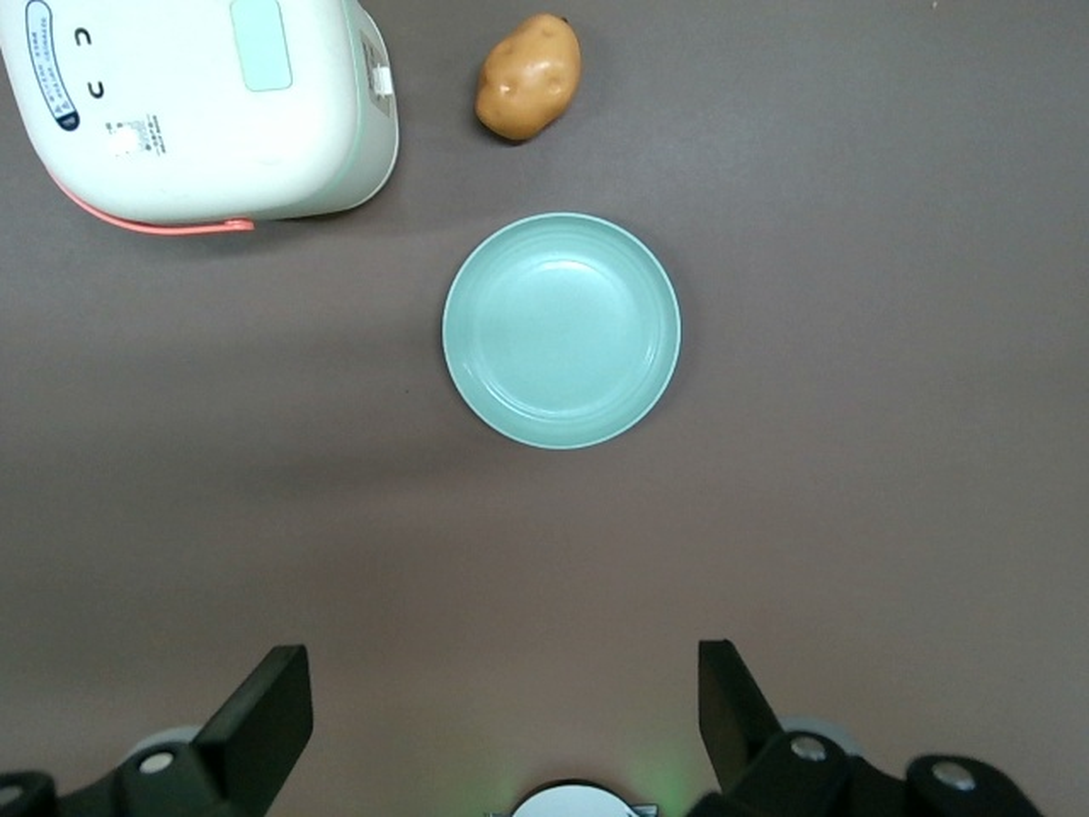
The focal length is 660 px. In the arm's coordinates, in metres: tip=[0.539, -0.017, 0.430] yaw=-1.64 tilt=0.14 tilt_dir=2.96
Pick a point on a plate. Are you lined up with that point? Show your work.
Plate: pixel (562, 332)
Where the gripper would land: (549, 341)
Offset right in the picture ≈ 0.010 m
Offset up in the picture ≈ 0.008 m
Picture right, in the arm's axes = (cos(yaw), sin(yaw)) = (cos(-1.64), sin(-1.64)) = (-0.069, -0.998)
Picture up, in the arm's axes = (-sin(yaw), cos(yaw)) = (0.998, -0.069)
Move = offset right · picture right + offset up · picture up = 0.010 · (-0.069, -0.998) + 0.008 · (0.998, -0.069) = (0.007, -0.011) m
Target = tip + move = (0.539, -0.017) + (0.007, -0.011) = (0.546, -0.028) m
Length of the move = √(0.007² + (-0.011)²) = 0.013 m
Lined up (within 0.02 m)? 0.013 < 0.02, so yes
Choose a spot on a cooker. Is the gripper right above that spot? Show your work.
Cooker: pixel (196, 104)
Where the gripper would land: (549, 341)
Offset right in the picture ≈ -0.186 m
Offset up in the picture ≈ 0.163 m
Picture right, in the arm's axes = (cos(yaw), sin(yaw)) = (cos(-1.64), sin(-1.64)) = (-0.069, -0.998)
Picture up, in the arm's axes = (-sin(yaw), cos(yaw)) = (0.998, -0.069)
Move = offset right · picture right + offset up · picture up = -0.186 · (-0.069, -0.998) + 0.163 · (0.998, -0.069) = (0.176, 0.174) m
Target = tip + move = (0.539, -0.017) + (0.176, 0.174) = (0.715, 0.157) m
Length of the move = √(0.176² + 0.174²) = 0.247 m
Lined up (within 0.02 m)? 0.247 ≥ 0.02, so no
